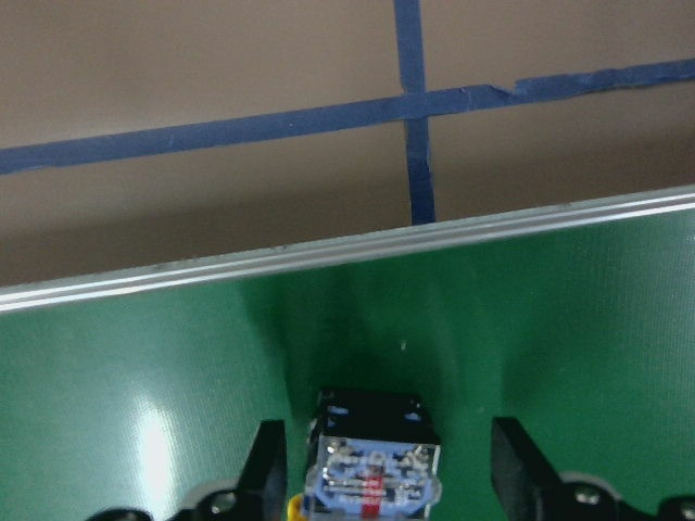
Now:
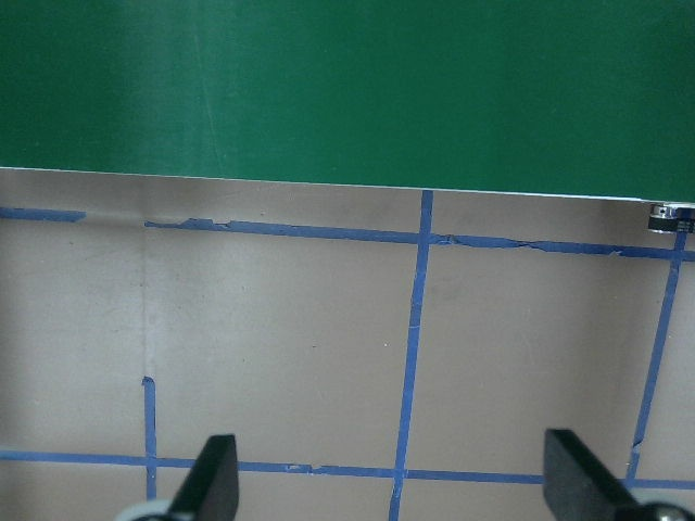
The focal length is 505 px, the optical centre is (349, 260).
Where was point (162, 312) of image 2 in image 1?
out of view
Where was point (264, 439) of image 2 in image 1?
out of view
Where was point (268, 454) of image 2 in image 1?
out of view
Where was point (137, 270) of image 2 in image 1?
out of view
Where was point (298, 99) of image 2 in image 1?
out of view
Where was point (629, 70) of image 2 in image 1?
out of view
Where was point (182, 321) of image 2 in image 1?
out of view
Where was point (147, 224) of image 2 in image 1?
out of view
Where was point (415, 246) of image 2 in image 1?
out of view
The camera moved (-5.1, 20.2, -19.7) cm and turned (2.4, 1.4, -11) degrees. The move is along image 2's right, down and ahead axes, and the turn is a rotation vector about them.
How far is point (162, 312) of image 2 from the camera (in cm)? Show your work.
In image 1: out of view, so can't triangulate
Depth by eye ≈ 46.4 cm
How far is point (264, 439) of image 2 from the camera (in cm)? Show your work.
In image 1: out of view, so can't triangulate
Depth by eye ≈ 49.4 cm
